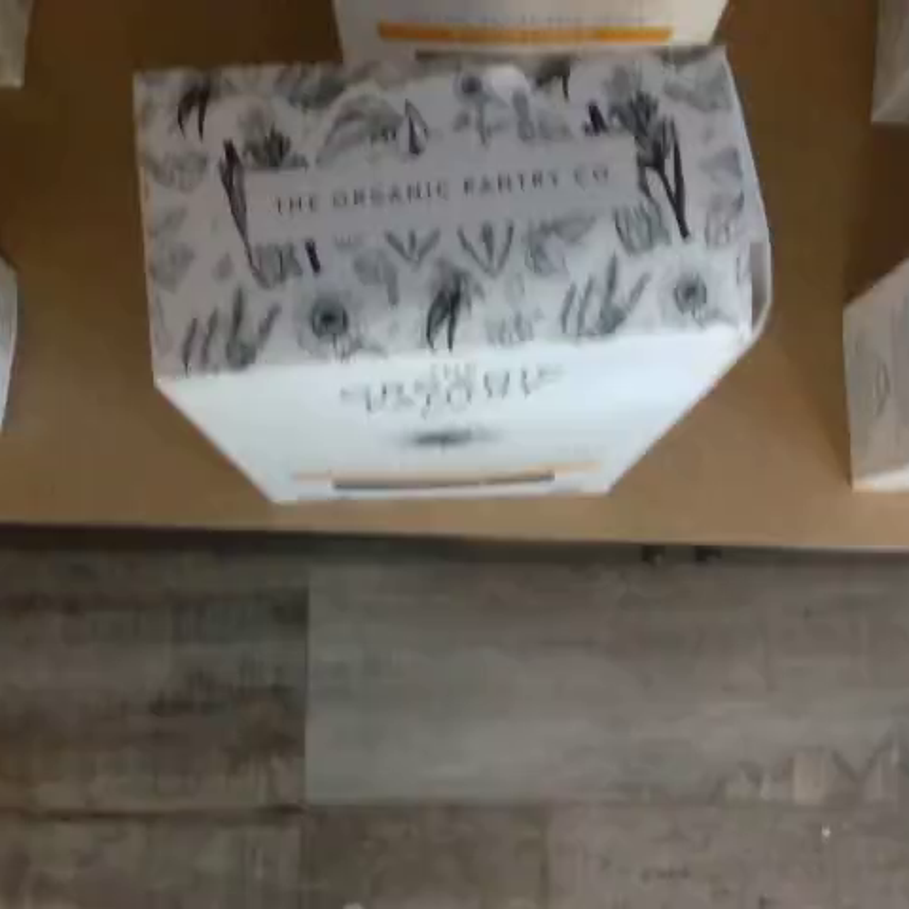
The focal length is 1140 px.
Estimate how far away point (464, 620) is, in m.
0.469
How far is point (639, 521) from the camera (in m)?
0.405
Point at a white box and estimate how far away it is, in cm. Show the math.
Pixel: (442, 279)
Edges: (149, 290), (770, 266)
Span in pixels = √((770 - 149)² + (290 - 266)²) = 621 px
True span ≈ 12.2 cm
Depth = focal length · true span / span in pixels = 1140 · 12.2 / 621 = 22.4 cm
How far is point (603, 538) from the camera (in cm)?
40.5
